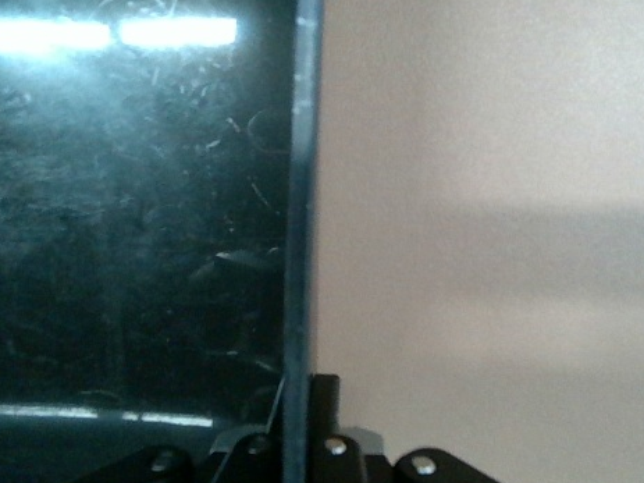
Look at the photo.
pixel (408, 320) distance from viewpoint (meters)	0.190
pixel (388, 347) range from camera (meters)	0.192
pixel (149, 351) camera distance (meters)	0.195
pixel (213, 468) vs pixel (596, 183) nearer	pixel (213, 468)
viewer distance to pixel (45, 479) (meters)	0.205
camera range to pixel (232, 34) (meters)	0.173
